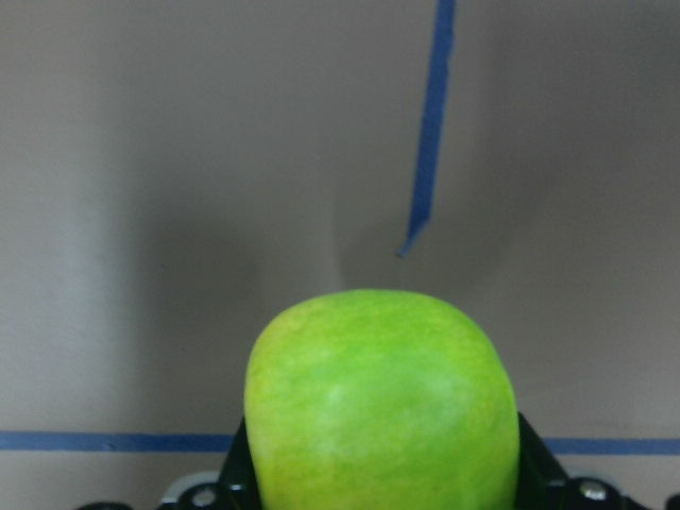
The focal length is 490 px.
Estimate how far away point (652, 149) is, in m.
0.24
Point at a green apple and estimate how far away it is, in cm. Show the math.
Location: (380, 406)
Edge pixels: (244, 400), (514, 400)
Size in pixels = 514 − 244 = 270 px
Physical size ≈ 8.3 cm
Depth = focal length × physical size / size in pixels = 490 × 8.3 / 270 = 15.1 cm
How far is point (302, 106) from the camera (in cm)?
21.8
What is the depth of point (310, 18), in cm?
21.2
